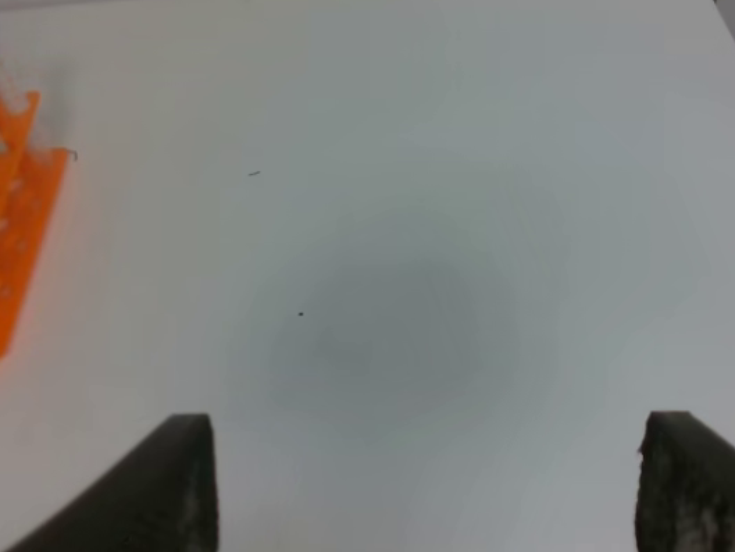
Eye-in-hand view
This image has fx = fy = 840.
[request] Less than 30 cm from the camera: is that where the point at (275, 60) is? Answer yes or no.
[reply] no
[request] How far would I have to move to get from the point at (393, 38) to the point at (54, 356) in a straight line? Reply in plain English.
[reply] Somewhere around 33.2 cm.
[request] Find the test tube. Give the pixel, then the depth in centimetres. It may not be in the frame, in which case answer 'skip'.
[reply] skip
